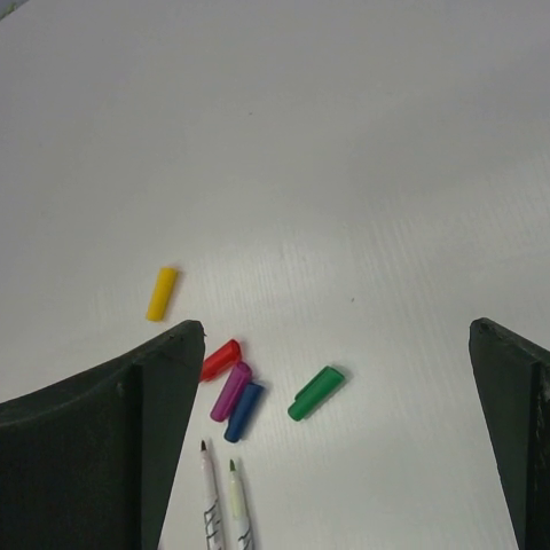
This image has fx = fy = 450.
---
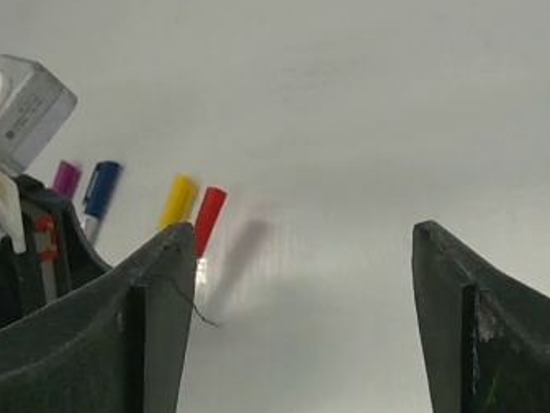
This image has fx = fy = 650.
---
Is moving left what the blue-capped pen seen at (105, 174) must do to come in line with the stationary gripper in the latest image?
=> no
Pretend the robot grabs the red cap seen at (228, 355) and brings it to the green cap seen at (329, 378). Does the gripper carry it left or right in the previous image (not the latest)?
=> right
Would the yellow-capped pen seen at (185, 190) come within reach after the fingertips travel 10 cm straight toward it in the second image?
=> no
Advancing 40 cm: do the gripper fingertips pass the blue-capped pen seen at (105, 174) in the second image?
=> yes
